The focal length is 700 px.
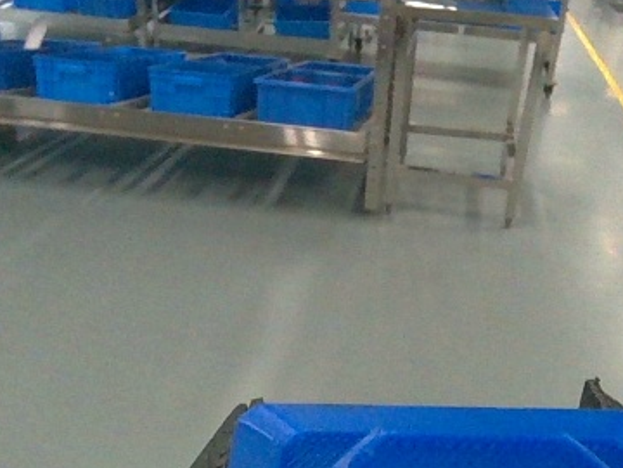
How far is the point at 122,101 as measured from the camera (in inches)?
105.91

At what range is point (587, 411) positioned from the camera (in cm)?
7.5

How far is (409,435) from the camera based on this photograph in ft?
0.224

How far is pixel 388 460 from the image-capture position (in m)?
0.067

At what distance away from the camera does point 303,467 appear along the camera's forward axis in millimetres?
69

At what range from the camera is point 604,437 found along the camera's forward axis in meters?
0.078

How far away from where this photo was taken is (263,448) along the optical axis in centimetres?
7.8
